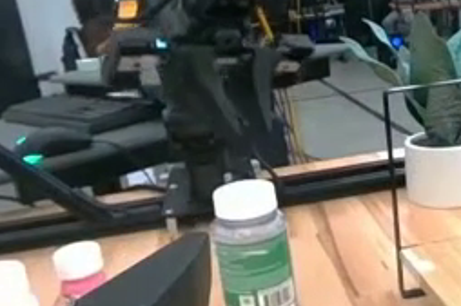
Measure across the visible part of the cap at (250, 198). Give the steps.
Physical span ≈ 4.7 cm
Endpoints: (215, 205), (274, 195)
Apparent span = √((274 − 215)² + (205 − 195)²) = 60 px
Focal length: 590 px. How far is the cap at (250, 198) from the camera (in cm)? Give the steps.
Depth = focal length × physical span / apparent span = 590 × 4.7 / 60 = 46.2 cm
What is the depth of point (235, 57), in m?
0.491
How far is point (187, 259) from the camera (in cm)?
9.1
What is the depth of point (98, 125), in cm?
103.9
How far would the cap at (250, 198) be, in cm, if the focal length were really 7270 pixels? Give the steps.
Depth = focal length × physical span / apparent span = 7270 × 4.7 / 60 = 569.5 cm
